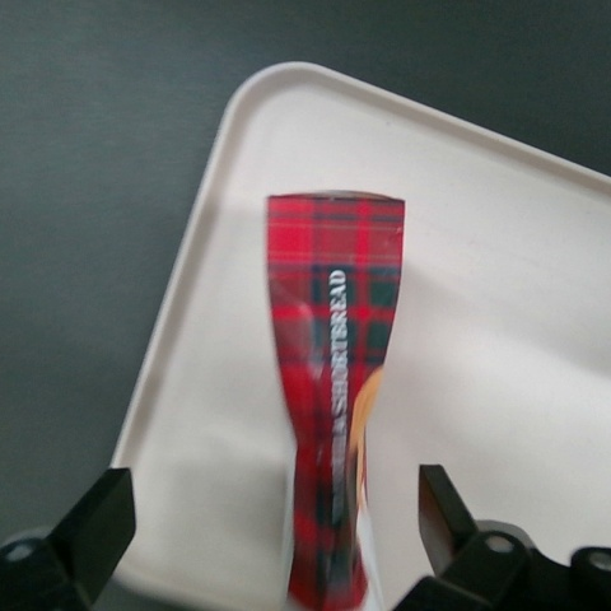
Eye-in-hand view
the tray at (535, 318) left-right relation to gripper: Right.
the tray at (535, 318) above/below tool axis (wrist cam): Up by 35 mm.
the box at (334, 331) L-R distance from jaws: Right by 19 mm.
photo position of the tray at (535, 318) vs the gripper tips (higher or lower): Higher.
